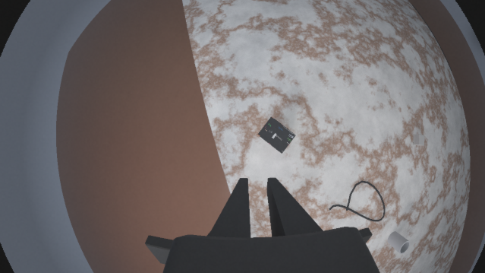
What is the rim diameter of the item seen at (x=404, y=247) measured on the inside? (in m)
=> 0.036
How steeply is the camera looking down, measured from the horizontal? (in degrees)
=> 78
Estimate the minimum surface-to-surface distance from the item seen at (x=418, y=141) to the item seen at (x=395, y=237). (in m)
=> 0.263
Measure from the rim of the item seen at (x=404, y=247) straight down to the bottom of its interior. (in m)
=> 0.068
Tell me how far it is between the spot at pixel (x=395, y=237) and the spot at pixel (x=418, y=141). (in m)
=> 0.281
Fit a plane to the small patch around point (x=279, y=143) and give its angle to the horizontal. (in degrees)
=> 0
